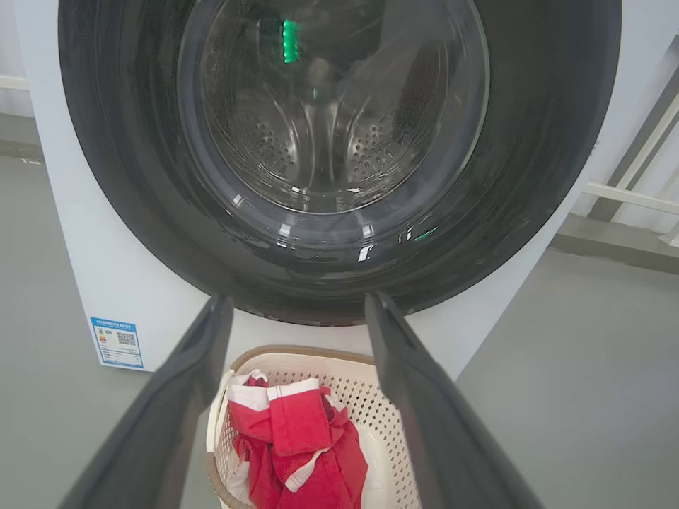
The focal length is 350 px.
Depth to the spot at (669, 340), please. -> 119.9 centimetres.
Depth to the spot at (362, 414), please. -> 57.6 centimetres.
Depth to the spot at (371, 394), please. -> 56.0 centimetres.
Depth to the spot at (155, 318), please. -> 48.5 centimetres.
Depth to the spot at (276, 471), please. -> 45.4 centimetres.
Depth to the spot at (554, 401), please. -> 80.6 centimetres.
